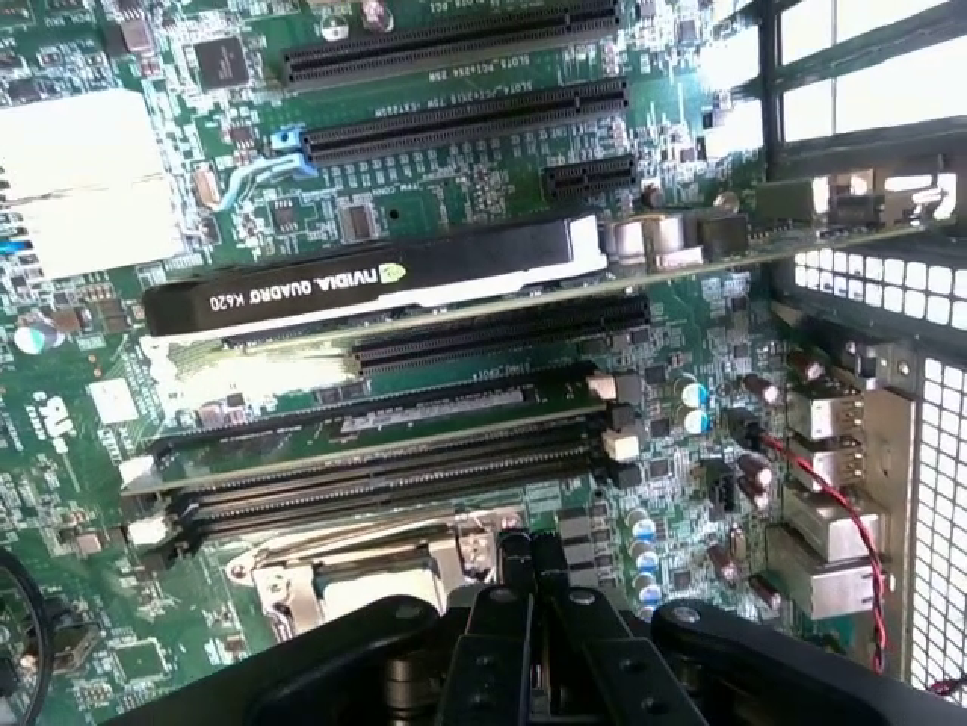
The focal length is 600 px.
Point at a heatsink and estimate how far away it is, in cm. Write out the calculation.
Location: (88, 203)
Edge pixels: (65, 99), (96, 270)
Apparent span = sqrt((96 - 65)**2 + (270 - 99)**2) = 174 px
True span ~ 4.4 cm
Distance = focal length * true span / apparent span = 600 * 4.4 / 174 = 15.2 cm
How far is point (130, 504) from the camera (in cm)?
17.5
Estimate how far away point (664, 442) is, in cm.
20.1
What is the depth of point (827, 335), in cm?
19.1
